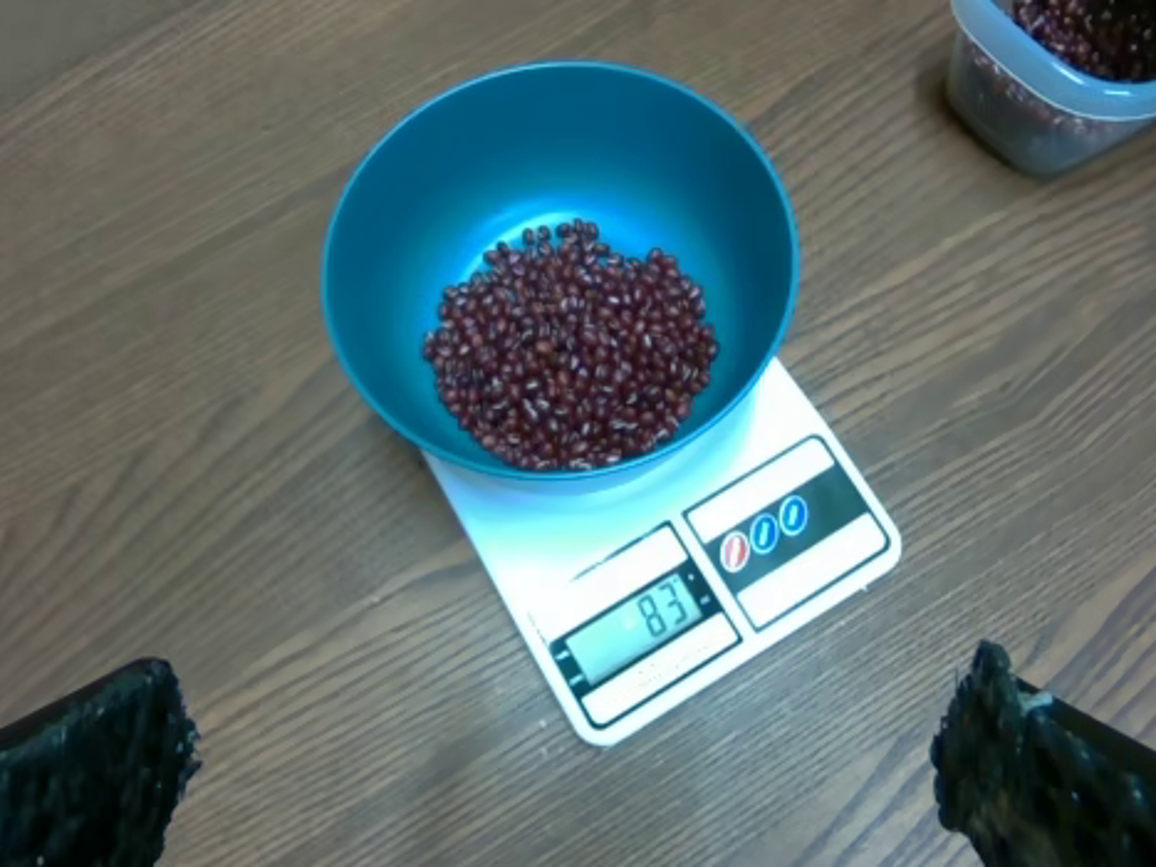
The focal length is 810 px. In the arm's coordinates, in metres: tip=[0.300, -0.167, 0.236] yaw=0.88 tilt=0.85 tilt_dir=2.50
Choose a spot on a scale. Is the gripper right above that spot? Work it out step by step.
Scale: pixel (788, 461)
Where the gripper would land: (606, 740)
Gap right in the image ~ 0.075 m
Gap up in the image ~ 0.109 m
Image right, in the arm's axes = (cos(yaw), sin(yaw)) = (cos(0.88), sin(0.88)) = (0.637, 0.771)
Image up, in the arm's axes = (-sin(yaw), cos(yaw)) = (-0.771, 0.637)
Move = gap right * image right + gap up * image up = 0.075 * (0.637, 0.771) + 0.109 * (-0.771, 0.637) = (-0.036, 0.127) m
Goal = tip + move = (0.300, -0.167) + (-0.036, 0.127) = (0.264, -0.040) m
Distance to move = sqrt((-0.036)**2 + 0.127**2) = 0.132 m
Lined up (within 0.02 m)? 0.132 >= 0.02, so no
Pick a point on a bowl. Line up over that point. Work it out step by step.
Bowl: pixel (404, 224)
Where the gripper would land: (606, 740)
Gap right in the image ~ -0.080 m
Gap up in the image ~ 0.187 m
Image right, in the arm's axes = (cos(yaw), sin(yaw)) = (cos(0.88), sin(0.88)) = (0.637, 0.771)
Image up, in the arm's axes = (-sin(yaw), cos(yaw)) = (-0.771, 0.637)
Move = gap right * image right + gap up * image up = -0.080 * (0.637, 0.771) + 0.187 * (-0.771, 0.637) = (-0.195, 0.057) m
Goal = tip + move = (0.300, -0.167) + (-0.195, 0.057) = (0.105, -0.110) m
Distance to move = sqrt((-0.195)**2 + 0.057**2) = 0.203 m
Lined up already (within 0.02 m)? 0.203 >= 0.02, so no
